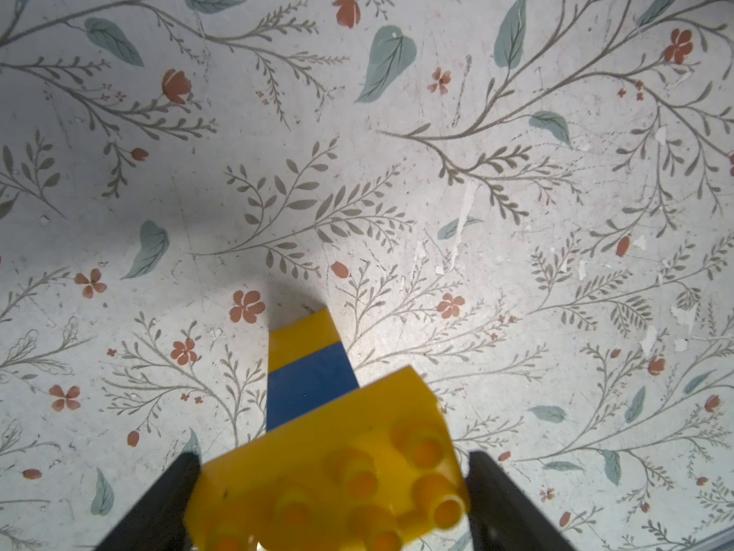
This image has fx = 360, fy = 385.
> How far is pixel (132,378) from where the picture was taken, in m?
Around 0.162 m.
> What is the direct line distance between pixel (122,300) and pixel (452,378), in m?
Around 0.172 m.
> Give me the range from the camera to pixel (122,300). Report lengths in m.
Around 0.152 m.
> Looking at this photo, what's the depth of pixel (710,503), in m?
Around 0.285 m.
